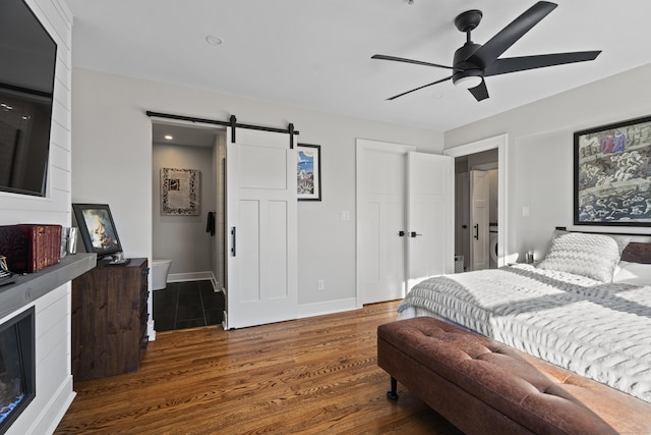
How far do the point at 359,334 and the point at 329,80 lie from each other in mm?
2478

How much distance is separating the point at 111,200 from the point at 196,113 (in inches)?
44.8

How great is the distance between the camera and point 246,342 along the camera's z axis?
277 cm

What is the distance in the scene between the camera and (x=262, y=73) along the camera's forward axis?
8.82ft

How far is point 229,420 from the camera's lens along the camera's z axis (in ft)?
5.63

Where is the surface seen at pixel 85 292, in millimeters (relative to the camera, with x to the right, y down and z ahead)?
(-1692, 532, 2096)

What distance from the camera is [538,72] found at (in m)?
2.66

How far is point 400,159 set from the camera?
13.6 feet

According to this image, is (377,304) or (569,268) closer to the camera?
(569,268)

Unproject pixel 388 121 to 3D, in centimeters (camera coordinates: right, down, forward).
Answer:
(84, -129, 399)

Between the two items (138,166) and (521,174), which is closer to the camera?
(138,166)

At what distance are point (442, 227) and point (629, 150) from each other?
208 centimetres

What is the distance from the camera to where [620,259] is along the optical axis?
96.3 inches

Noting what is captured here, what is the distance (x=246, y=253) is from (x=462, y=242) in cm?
452

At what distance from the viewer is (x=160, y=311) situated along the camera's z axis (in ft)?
11.8

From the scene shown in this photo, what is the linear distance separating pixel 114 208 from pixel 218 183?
1.80 meters

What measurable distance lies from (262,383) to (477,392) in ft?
4.68

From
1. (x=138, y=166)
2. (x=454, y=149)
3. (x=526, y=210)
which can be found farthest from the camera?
(x=454, y=149)

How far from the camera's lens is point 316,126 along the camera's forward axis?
356cm

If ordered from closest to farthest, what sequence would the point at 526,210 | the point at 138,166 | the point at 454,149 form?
1. the point at 138,166
2. the point at 526,210
3. the point at 454,149

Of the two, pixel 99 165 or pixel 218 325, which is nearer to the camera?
pixel 99 165

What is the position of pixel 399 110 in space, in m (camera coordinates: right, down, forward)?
(0.90, -1.30, 3.61)

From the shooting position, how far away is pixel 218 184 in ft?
14.4
